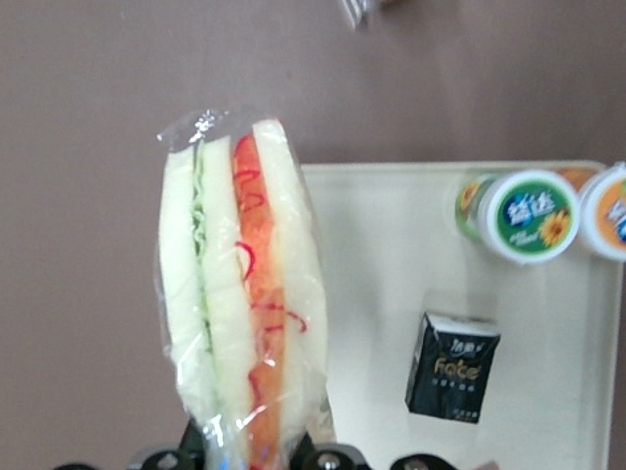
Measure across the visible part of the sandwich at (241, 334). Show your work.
Physical size ≈ 5.0 cm
Edge pixels: (164, 344), (326, 324)
Size in pixels = √((326 - 164)² + (344 - 324)²) = 163 px
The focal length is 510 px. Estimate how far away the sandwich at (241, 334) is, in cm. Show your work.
Depth = focal length × physical size / size in pixels = 510 × 5.0 / 163 = 15.6 cm
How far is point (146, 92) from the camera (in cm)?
38.7
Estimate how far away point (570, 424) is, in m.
0.40
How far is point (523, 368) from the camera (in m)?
0.40
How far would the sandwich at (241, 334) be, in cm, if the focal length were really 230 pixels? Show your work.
Depth = focal length × physical size / size in pixels = 230 × 5.0 / 163 = 7.1 cm
